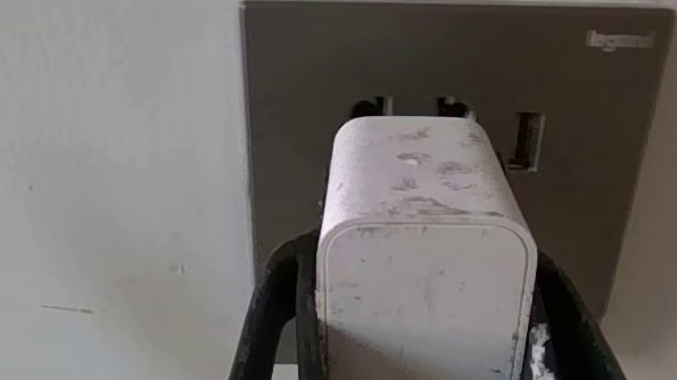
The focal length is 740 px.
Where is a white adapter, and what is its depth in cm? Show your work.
Location: (427, 330)
Edge pixels: (321, 321), (524, 327)
Span in pixels = sqrt((524 - 321)**2 + (327 - 321)**2) = 203 px
Real span ~ 2.7 cm
Depth = focal length * real span / span in pixels = 740 * 2.7 / 203 = 9.8 cm
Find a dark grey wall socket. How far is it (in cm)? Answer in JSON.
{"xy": [597, 160], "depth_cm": 16.0}
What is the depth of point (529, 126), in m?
0.156
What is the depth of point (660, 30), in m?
0.146
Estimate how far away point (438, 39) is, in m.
0.147
